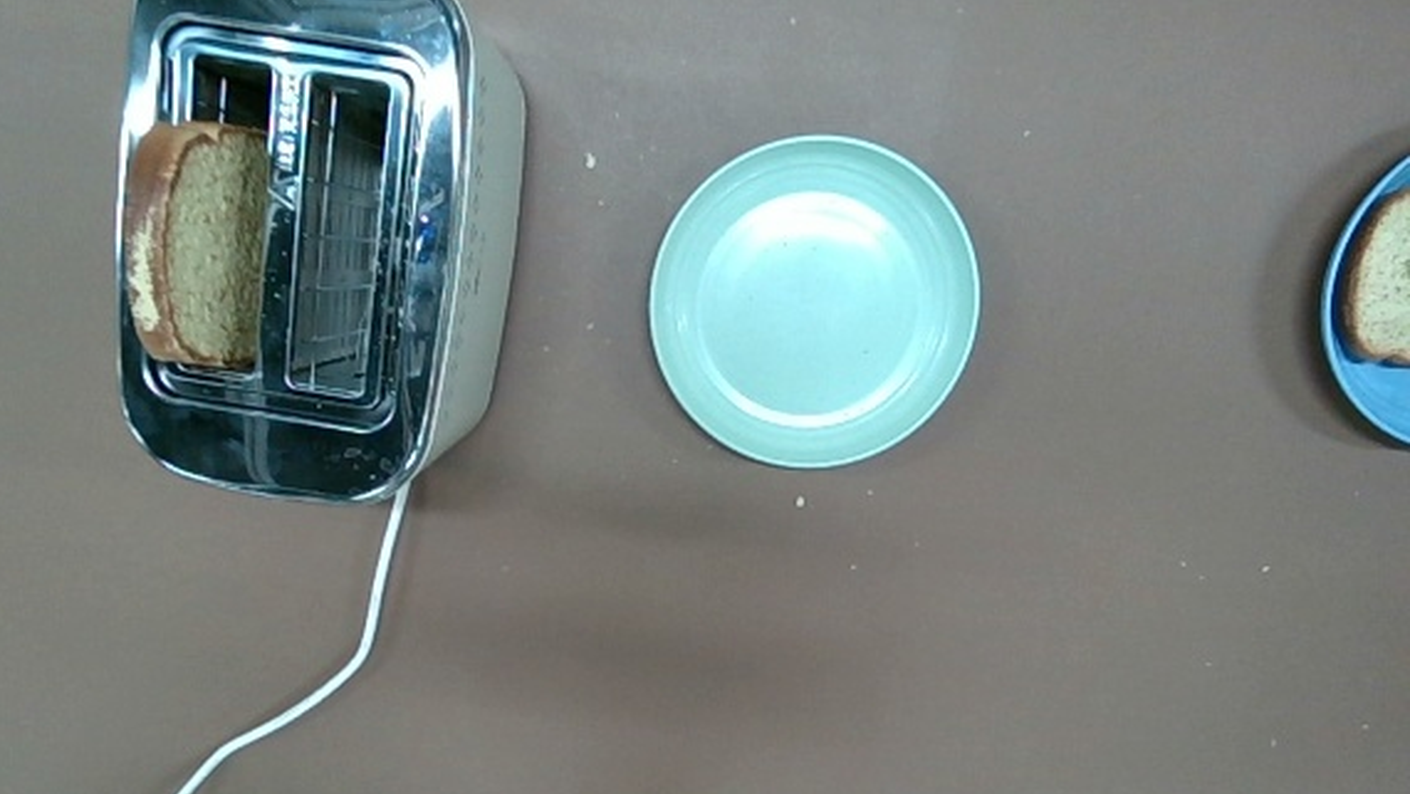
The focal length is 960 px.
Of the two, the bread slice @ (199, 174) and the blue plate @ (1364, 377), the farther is the blue plate.
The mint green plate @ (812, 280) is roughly 0.197 meters across.
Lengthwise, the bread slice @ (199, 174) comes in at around 0.102 meters.
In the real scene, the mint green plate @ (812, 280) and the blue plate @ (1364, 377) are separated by 0.348 meters, point to point.
